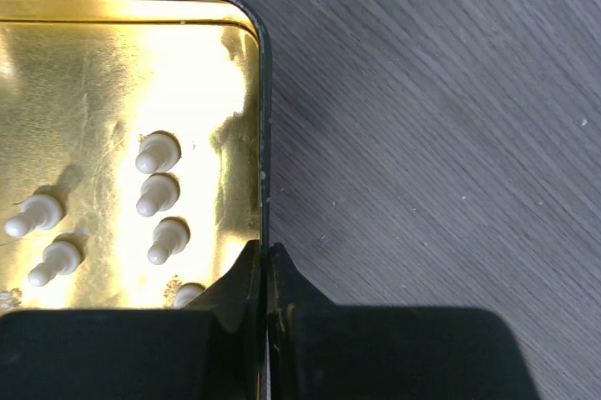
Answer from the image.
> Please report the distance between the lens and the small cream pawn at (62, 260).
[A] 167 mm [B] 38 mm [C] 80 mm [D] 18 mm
A
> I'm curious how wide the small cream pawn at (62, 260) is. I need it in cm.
1.3 cm
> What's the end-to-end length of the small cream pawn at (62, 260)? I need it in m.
0.025 m
